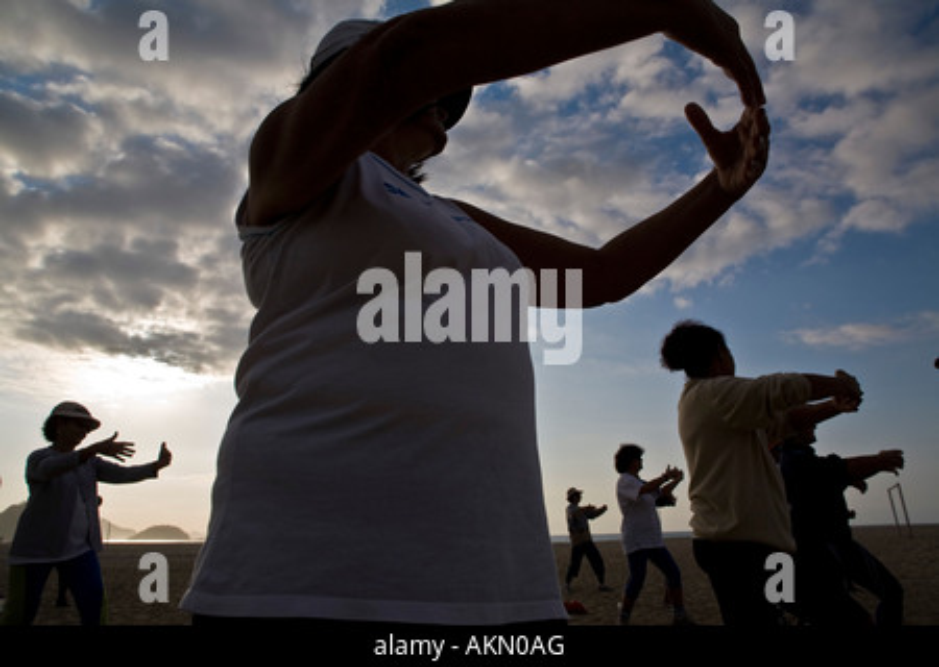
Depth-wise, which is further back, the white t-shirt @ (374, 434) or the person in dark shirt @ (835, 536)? person in dark shirt
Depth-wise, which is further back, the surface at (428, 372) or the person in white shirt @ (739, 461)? person in white shirt @ (739, 461)
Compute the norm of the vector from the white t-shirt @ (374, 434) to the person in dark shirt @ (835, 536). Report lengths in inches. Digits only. 122.2
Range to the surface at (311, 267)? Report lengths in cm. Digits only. 123.6
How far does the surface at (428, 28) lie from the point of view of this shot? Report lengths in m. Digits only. 1.125
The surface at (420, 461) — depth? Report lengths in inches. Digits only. 45.8
